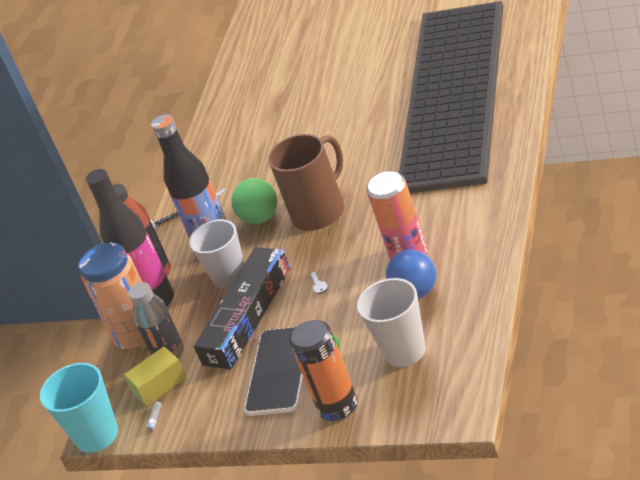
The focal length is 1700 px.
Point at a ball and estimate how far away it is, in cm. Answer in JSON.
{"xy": [254, 201], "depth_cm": 242.9}
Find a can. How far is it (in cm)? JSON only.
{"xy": [323, 370], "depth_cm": 207.4}
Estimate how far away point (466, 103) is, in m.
2.522
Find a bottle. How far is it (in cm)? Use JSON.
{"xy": [154, 321], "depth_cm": 225.7}
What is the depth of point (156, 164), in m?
4.177
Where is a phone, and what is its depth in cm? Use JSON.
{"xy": [274, 376], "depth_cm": 221.5}
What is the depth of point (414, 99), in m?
2.571
